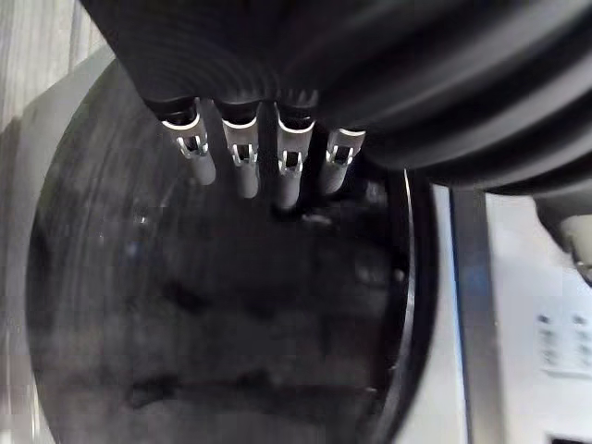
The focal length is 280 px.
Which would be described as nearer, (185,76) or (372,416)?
(185,76)

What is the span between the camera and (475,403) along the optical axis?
131 millimetres

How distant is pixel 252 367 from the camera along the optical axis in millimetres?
176

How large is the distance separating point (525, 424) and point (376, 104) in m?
0.150

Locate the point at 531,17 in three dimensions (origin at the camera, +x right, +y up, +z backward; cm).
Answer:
(3.6, 3.4, -4.4)

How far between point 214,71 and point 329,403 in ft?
0.513

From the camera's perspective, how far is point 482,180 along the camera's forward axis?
0.074m

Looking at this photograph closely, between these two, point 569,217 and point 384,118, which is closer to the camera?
point 384,118

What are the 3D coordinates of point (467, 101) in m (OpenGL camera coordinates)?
(0.035, 0.027, -0.059)

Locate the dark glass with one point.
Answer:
[232, 323]

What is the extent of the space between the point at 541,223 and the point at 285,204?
0.130 metres

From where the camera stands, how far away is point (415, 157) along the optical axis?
7.6 centimetres

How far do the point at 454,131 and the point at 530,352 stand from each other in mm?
120

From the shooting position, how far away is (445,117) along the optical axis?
0.064m

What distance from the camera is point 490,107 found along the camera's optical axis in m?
0.057

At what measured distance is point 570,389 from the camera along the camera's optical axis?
0.117 m

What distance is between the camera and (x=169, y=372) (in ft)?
0.635

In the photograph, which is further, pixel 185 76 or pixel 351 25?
pixel 185 76
